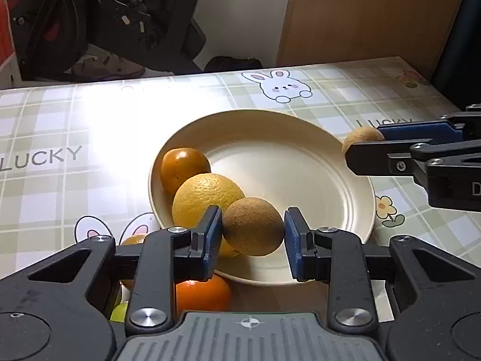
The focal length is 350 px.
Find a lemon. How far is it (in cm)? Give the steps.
Location: (205, 190)
Endpoints: (171, 211), (234, 183)
Size in pixels = sqrt((234 - 171)^2 + (211 - 183)^2) = 69 px
Physical size: about 4.7 cm
Depth = focal length * physical size / size in pixels = 350 * 4.7 / 69 = 23.8 cm
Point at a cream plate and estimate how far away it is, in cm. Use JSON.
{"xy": [282, 159], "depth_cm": 33.6}
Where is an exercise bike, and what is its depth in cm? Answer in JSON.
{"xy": [54, 17], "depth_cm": 95.5}
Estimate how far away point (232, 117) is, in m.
0.344
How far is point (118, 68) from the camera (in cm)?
121.0
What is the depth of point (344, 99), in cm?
44.9
